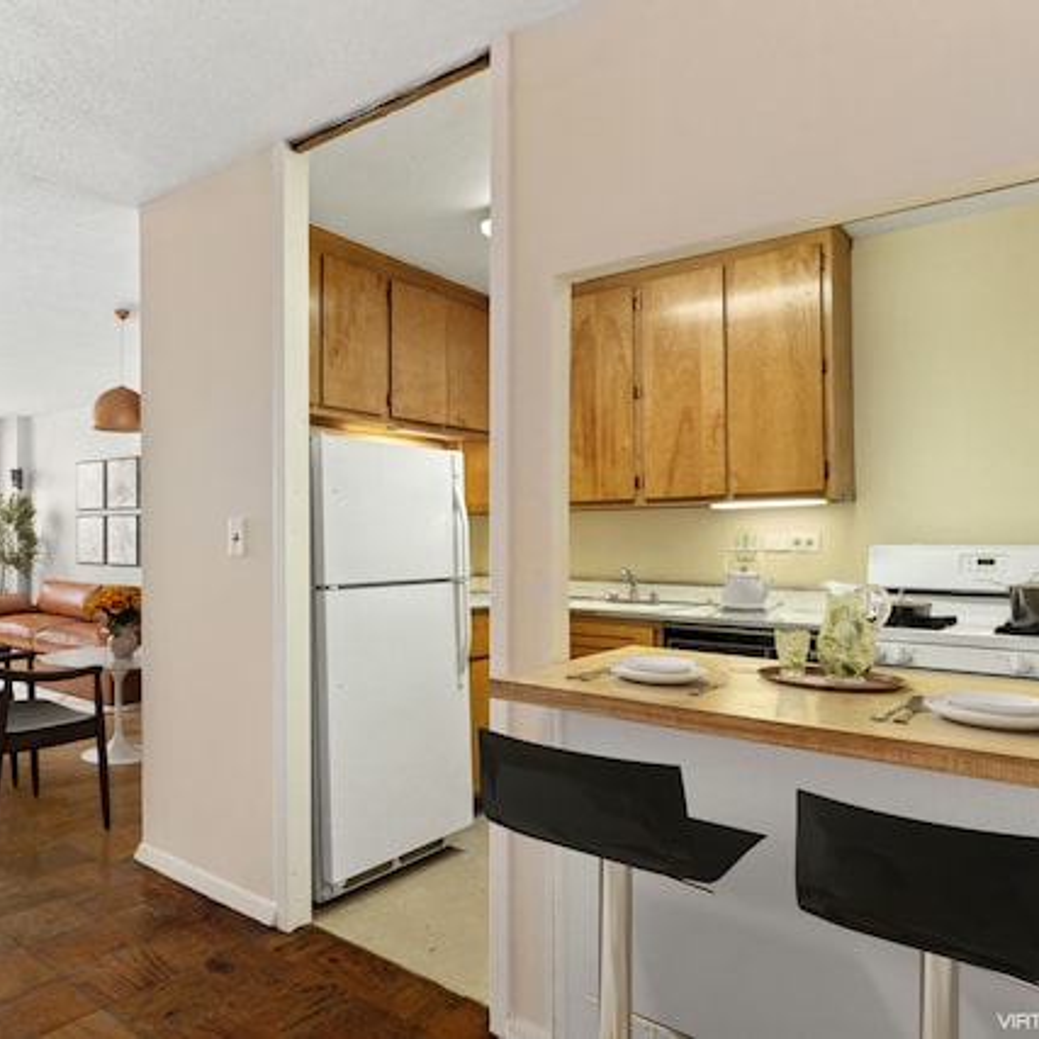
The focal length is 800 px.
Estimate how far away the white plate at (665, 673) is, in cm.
173.6
